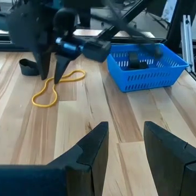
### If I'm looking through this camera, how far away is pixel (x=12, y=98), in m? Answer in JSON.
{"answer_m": 0.330}

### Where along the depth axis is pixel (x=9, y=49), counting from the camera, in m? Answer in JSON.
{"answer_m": 0.466}

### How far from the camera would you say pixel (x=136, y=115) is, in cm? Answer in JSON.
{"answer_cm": 30.9}

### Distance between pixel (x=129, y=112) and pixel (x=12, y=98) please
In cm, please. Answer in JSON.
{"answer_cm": 21.2}

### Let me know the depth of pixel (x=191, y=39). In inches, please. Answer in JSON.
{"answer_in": 17.6}

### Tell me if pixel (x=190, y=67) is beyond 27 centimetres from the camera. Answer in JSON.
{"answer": true}

